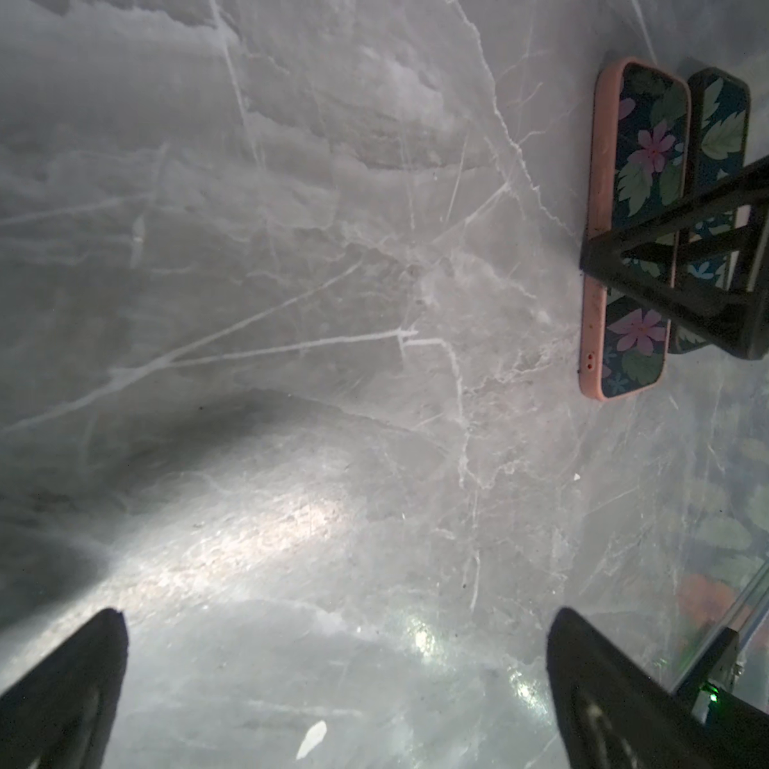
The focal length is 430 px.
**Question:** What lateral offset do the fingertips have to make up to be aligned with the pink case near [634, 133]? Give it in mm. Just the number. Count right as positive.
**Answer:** 142

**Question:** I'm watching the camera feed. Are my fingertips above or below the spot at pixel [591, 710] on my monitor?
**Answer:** Above

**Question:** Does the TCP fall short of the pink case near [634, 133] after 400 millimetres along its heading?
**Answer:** No

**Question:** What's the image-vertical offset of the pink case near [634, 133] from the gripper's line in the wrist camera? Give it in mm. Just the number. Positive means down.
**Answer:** -98

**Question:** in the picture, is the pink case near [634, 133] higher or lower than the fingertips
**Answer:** Higher

